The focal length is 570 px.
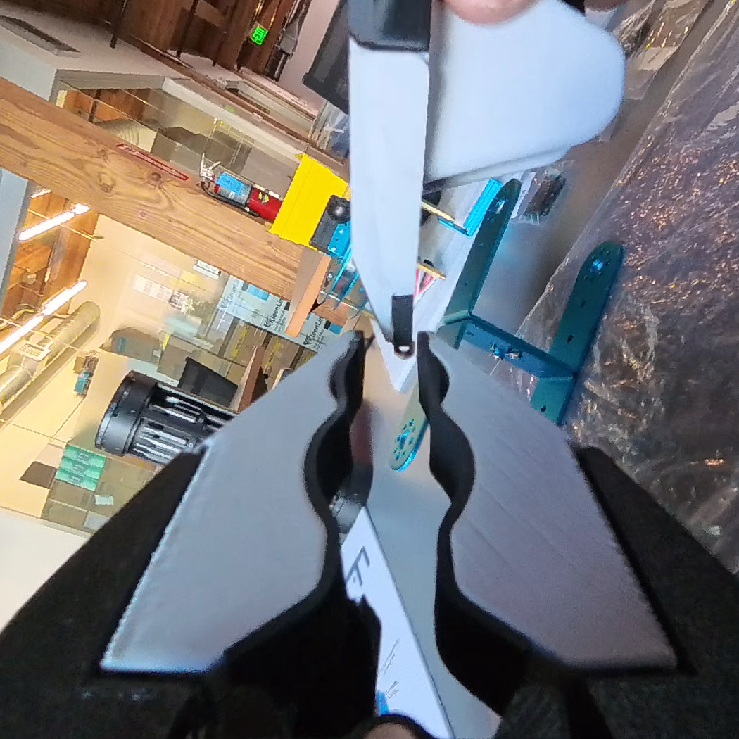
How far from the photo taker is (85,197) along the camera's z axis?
2566 mm

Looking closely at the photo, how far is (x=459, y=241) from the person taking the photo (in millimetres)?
441

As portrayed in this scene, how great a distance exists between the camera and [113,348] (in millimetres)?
4807

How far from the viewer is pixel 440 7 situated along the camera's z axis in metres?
0.116

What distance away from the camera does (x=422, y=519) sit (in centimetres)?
30.9

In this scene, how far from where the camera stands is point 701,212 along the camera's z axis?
201 millimetres

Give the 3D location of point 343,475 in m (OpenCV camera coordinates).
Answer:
(-0.004, 0.020, 0.107)

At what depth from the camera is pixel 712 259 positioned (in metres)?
0.187

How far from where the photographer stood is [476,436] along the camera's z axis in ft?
0.318

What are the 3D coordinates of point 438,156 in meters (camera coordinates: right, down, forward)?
(0.016, -0.046, 0.126)

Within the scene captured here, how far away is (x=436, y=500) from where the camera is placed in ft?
0.989
